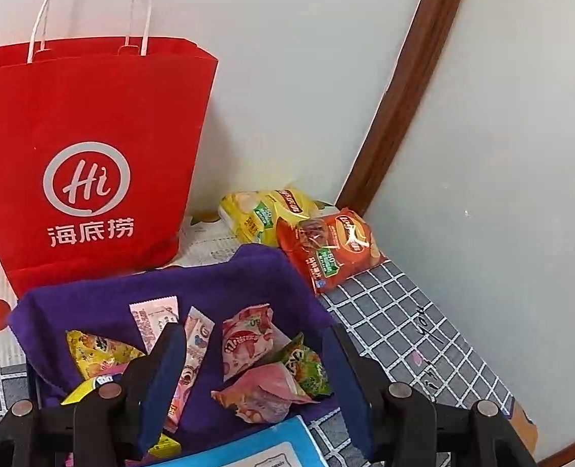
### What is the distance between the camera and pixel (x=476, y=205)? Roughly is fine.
Its depth is about 55 centimetres.

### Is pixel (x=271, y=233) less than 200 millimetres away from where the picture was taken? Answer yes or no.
no

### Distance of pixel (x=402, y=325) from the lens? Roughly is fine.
The camera is 45 centimetres from pixel (x=402, y=325).

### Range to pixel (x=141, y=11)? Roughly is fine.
Somewhere near 25 centimetres.

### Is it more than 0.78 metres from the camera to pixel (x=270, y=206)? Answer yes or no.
no

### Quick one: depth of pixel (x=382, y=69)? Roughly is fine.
Estimated at 55 centimetres.

